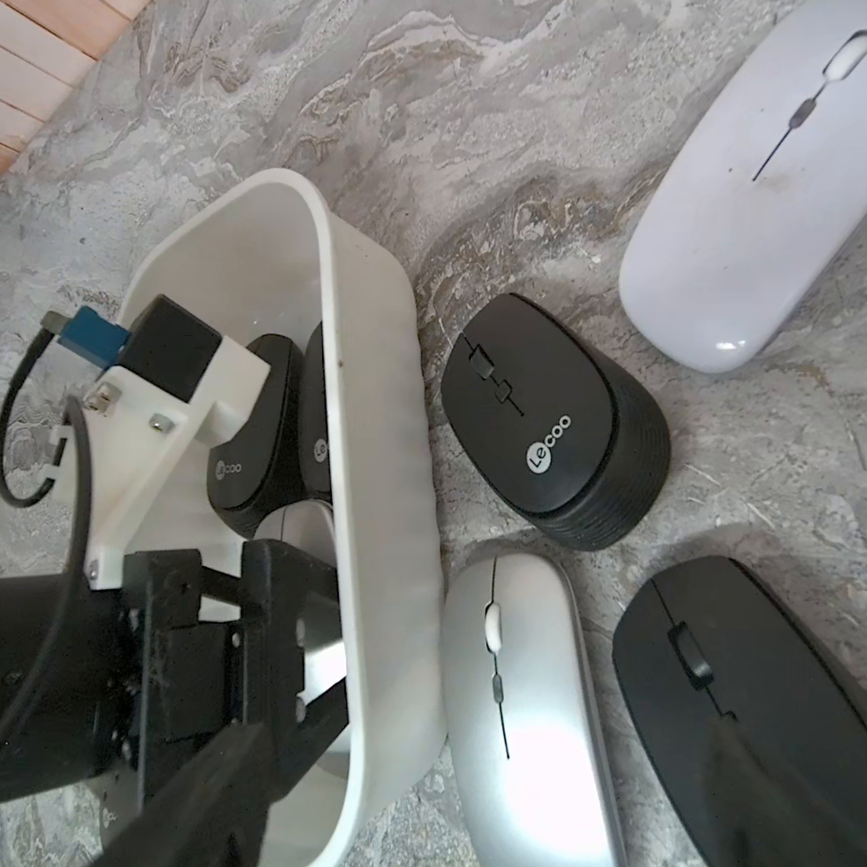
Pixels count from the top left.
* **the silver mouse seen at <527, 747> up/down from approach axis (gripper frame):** down: 4 inches
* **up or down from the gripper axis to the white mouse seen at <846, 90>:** up
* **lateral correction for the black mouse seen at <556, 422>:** right
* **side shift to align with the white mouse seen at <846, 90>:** right: 4 inches
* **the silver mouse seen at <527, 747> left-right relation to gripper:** right
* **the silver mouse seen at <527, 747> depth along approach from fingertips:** 3 inches
